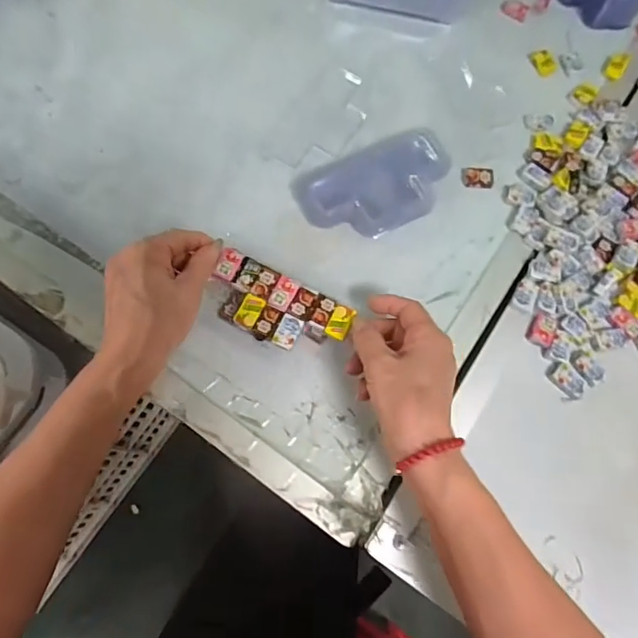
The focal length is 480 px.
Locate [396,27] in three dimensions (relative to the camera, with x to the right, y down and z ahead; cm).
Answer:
(8.2, -30.8, 51.2)

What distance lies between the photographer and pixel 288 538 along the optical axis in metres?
0.528

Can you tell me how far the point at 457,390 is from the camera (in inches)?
15.50

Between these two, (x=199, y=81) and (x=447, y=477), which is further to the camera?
(x=199, y=81)

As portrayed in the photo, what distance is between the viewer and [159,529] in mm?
1111

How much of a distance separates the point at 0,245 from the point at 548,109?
0.531 meters

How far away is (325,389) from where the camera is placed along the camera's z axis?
388 millimetres

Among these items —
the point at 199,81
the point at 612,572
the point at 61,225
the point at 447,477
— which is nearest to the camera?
the point at 447,477

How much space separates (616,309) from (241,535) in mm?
428

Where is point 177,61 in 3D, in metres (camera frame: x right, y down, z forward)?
(-0.143, -0.260, 0.489)

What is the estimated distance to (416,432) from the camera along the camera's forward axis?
11.41 inches

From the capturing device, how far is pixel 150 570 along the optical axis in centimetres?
108.2

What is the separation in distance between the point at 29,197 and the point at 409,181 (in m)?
0.342

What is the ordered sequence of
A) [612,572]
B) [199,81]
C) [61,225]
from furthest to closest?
[199,81] → [61,225] → [612,572]

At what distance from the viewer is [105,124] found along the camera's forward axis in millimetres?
468

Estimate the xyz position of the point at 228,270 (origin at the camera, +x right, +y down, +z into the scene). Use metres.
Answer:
(-0.071, -0.038, 0.381)

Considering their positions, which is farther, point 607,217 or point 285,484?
point 607,217

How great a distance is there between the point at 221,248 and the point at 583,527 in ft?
1.145

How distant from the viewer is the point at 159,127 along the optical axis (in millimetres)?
468

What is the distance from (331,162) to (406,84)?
0.122 m

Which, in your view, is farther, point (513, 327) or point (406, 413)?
point (513, 327)

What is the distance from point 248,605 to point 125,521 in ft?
2.285

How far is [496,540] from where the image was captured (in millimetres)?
270
